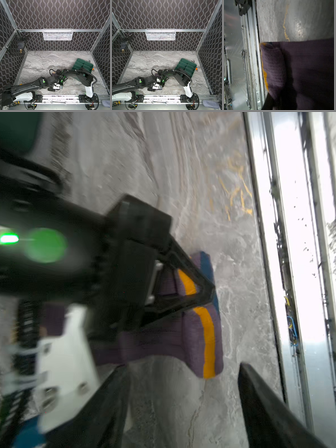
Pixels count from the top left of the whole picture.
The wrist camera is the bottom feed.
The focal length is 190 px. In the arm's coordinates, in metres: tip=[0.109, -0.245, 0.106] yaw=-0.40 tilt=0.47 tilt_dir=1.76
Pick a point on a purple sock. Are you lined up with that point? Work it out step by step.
Purple sock: at (194, 339)
Where the gripper would land: (205, 329)
Gap right in the picture ≈ -0.009 m
Gap up in the picture ≈ -0.008 m
Picture right, in the arm's axes = (cos(yaw), sin(yaw)) = (cos(-0.40), sin(-0.40)) = (0.921, -0.389)
Picture up, in the arm's axes = (-sin(yaw), cos(yaw)) = (0.389, 0.921)
Move = gap right × picture right + gap up × picture up = -0.009 × (0.921, -0.389) + (-0.008) × (0.389, 0.921) = (-0.011, -0.004) m
Goal = tip + move = (0.109, -0.245) + (-0.011, -0.004) = (0.098, -0.249) m
Length of the move = √((-0.011)² + (-0.004)²) = 0.012 m
Lined up (within 0.02 m)? 0.012 < 0.02, so yes
